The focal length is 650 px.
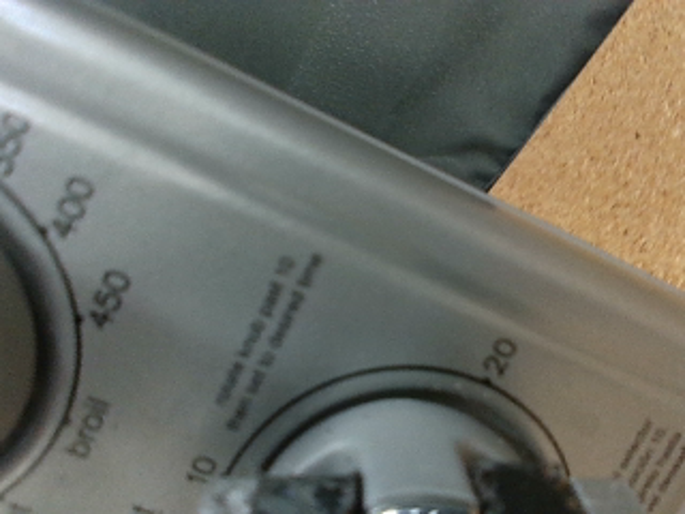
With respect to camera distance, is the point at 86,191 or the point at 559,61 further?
the point at 559,61

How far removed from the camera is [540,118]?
1.102 feet

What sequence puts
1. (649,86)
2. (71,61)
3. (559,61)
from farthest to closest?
(559,61), (649,86), (71,61)

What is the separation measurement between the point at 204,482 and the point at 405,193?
0.126 feet

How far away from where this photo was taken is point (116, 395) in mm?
69

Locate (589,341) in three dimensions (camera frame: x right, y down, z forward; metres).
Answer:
(0.027, 0.010, 0.074)

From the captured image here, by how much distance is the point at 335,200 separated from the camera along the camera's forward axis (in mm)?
67

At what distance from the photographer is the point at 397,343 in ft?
0.23

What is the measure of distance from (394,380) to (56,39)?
1.91 inches

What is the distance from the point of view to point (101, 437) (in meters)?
0.07

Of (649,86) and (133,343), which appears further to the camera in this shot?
(649,86)

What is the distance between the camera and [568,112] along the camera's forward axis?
30.4 cm

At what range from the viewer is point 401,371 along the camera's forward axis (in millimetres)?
72

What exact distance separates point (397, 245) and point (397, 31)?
0.28 m

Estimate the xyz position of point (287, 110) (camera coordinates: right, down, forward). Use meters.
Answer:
(-0.007, -0.015, 0.069)

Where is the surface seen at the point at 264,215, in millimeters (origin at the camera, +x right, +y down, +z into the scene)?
(-9, -4, 66)

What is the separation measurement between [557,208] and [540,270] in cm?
22.1

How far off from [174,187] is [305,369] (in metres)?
0.02

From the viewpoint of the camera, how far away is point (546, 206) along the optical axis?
0.29 meters

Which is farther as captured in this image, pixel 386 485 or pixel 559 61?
pixel 559 61

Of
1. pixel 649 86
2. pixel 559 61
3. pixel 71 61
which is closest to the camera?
pixel 71 61

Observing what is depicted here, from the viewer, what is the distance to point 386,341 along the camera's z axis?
7.1 centimetres

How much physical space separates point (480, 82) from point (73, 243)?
294 mm
